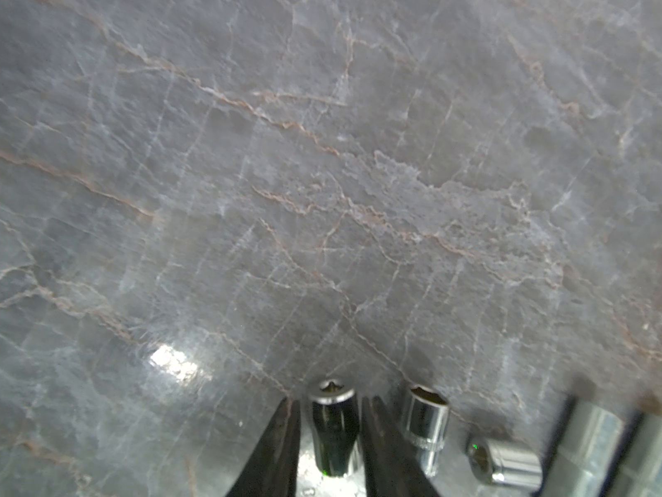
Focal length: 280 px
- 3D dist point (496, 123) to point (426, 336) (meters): 0.089
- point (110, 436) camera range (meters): 0.098
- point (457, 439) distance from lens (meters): 0.115
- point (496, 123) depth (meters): 0.119
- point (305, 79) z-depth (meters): 0.109
